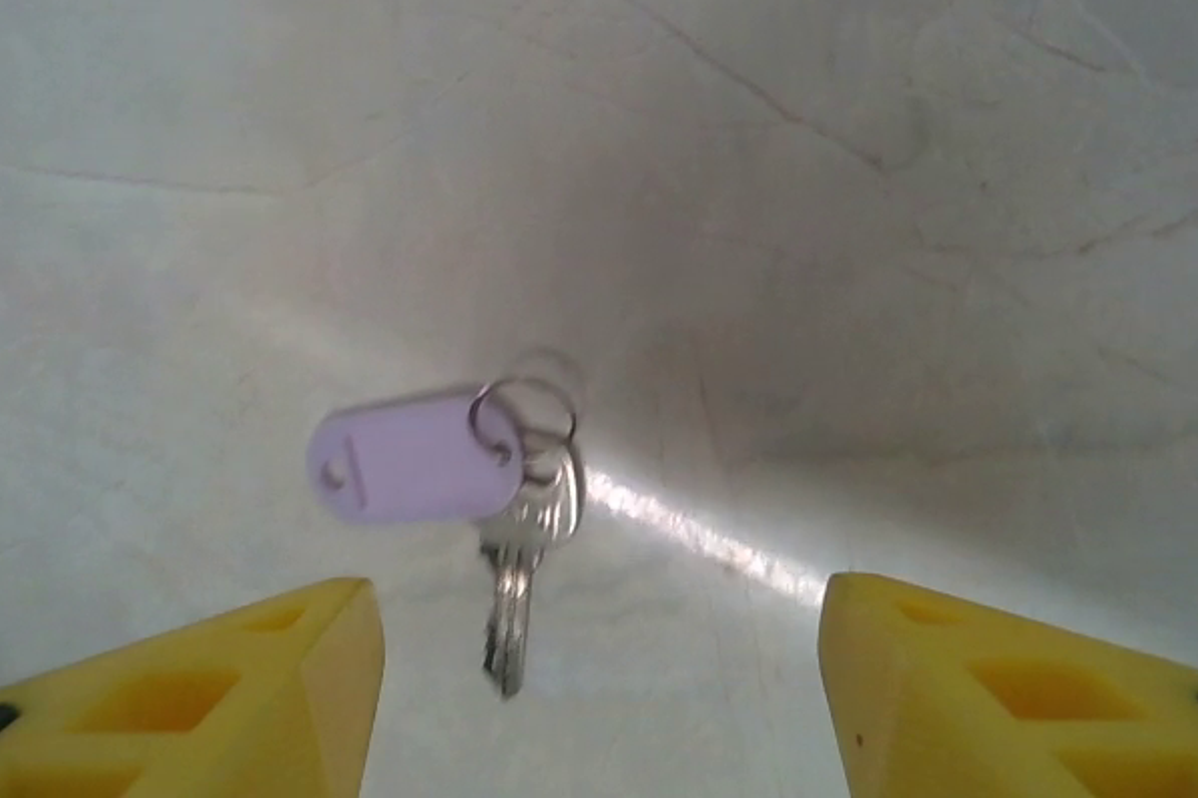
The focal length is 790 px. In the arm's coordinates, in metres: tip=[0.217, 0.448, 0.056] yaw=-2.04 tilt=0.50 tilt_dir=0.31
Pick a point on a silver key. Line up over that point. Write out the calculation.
Silver key: at (538, 522)
Going straight down, the gripper lands at: (683, 506)
Error right in the image ≈ -0.027 m
Error up in the image ≈ -0.007 m
Image right, in the arm's axes = (cos(yaw), sin(yaw)) = (cos(-2.04), sin(-2.04)) = (-0.452, -0.892)
Image up, in the arm's axes = (-sin(yaw), cos(yaw)) = (0.892, -0.452)
Move = error right × image right + error up × image up = -0.027 × (-0.452, -0.892) + (-0.007) × (0.892, -0.452) = (0.006, 0.027) m
Target = tip + move = (0.217, 0.448) + (0.006, 0.027) = (0.223, 0.475) m
Distance to move = √(0.006² + 0.027²) = 0.028 m
Lined up already (within 0.02 m)? 0.028 ≥ 0.02, so no
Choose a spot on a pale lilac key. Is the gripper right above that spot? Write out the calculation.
Pale lilac key: at (400, 462)
Going straight down, the gripper lands at: (683, 506)
Error right in the image ≈ -0.055 m
Error up in the image ≈ 0.002 m
Image right, in the arm's axes = (cos(yaw), sin(yaw)) = (cos(-2.04), sin(-2.04)) = (-0.452, -0.892)
Image up, in the arm's axes = (-sin(yaw), cos(yaw)) = (0.892, -0.452)
Move = error right × image right + error up × image up = -0.055 × (-0.452, -0.892) + 0.002 × (0.892, -0.452) = (0.027, 0.048) m
Target = tip + move = (0.217, 0.448) + (0.027, 0.048) = (0.244, 0.496) m
Distance to move = √(0.027² + 0.048²) = 0.055 m
Lined up (within 0.02 m)? 0.055 ≥ 0.02, so no
